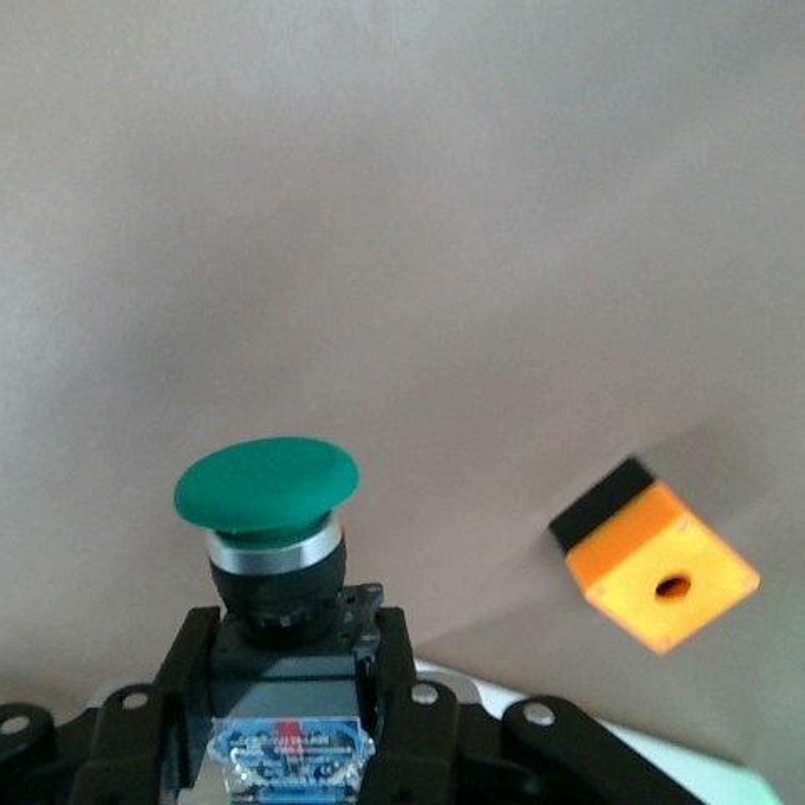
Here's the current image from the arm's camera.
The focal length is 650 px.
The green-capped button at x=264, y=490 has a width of 3.9 cm.
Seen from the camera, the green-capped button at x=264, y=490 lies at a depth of 13.3 cm.
